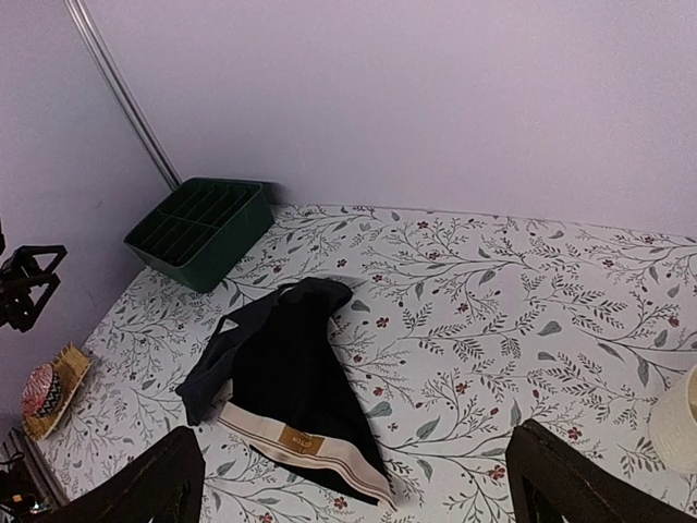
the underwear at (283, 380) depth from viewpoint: 43 cm
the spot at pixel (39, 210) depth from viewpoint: 59 cm
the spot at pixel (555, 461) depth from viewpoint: 7 cm
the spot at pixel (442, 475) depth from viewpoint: 32 cm
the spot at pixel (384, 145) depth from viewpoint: 56 cm
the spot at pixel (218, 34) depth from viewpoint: 52 cm
